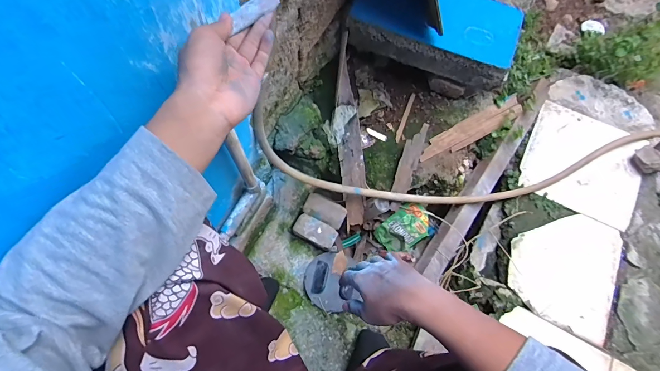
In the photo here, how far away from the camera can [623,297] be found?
76.0 centimetres

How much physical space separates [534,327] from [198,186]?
76.1cm

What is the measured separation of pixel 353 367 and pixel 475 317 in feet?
1.27

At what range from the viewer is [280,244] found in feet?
2.64

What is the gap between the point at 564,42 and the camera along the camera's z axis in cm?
105.1

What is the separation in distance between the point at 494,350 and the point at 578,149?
2.645ft

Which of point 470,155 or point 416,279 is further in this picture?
point 470,155

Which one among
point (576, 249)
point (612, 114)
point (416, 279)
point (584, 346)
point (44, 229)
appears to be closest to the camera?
point (44, 229)

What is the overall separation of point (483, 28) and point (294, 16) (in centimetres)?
45.6

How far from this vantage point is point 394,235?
0.86 m

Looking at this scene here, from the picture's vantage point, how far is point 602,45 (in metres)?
1.02

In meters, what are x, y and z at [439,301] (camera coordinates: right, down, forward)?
(0.112, 0.118, 0.341)

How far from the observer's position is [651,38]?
0.90m

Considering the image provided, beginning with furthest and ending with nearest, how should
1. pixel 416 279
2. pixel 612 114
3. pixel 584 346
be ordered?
pixel 612 114 > pixel 584 346 > pixel 416 279

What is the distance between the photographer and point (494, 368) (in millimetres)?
308

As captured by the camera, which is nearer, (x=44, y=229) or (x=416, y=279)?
(x=44, y=229)

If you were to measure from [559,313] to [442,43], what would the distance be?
651 millimetres

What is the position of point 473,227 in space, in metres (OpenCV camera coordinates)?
(0.369, 0.107, 0.861)

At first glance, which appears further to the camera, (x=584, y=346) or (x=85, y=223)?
(x=584, y=346)

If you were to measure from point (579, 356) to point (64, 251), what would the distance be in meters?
0.91

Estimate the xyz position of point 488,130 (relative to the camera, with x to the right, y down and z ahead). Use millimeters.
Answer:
(407, -142, 861)

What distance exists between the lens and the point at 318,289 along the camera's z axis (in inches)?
30.08

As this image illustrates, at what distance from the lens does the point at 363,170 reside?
0.84 m
